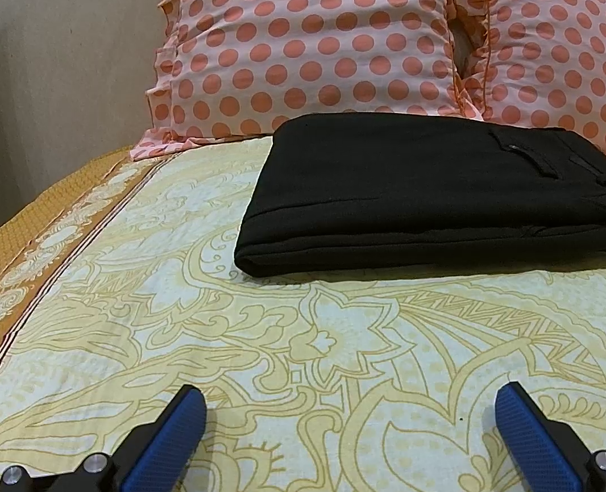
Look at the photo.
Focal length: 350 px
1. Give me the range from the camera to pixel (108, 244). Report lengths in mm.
238
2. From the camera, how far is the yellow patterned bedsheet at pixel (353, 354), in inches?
5.1
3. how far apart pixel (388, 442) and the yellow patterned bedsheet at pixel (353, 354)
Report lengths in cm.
4.0
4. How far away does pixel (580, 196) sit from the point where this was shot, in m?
0.166
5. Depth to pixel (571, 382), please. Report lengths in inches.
3.9
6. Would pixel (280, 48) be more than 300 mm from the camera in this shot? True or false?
True
